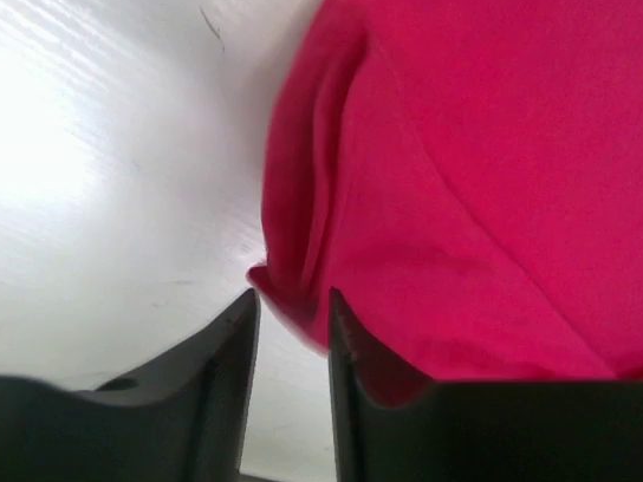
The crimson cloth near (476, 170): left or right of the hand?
right
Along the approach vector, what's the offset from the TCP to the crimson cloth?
about 4.4 inches
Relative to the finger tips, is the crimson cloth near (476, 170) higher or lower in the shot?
higher
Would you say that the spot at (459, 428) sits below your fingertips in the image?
yes
